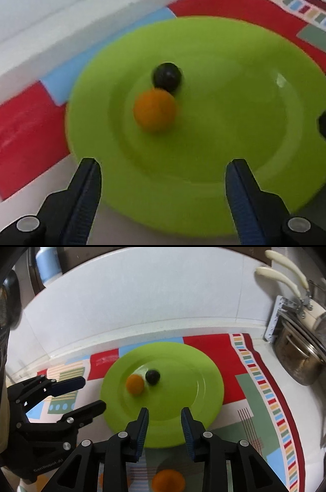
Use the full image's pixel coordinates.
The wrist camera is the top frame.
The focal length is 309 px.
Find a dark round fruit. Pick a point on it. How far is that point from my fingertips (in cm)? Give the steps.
Where the fingertips would meet: at (162, 167), depth ~ 13.1 cm
Dark round fruit: at (167, 76), depth ~ 25.3 cm
Forward = object depth - fingertip depth = 25.3 - 13.1 = 12.2 cm
Right of the fingertips ~ 0.4 cm
Down from the fingertips ~ -4.4 cm
Total distance = sqrt(forward**2 + right**2 + down**2) = sqrt(12.2**2 + 0.4**2 + (-4.4)**2) = 13.0 cm
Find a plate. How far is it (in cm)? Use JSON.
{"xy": [217, 164], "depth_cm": 21.7}
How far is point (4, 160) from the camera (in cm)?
22.5
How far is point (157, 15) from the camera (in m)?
0.33
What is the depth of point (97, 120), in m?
0.24
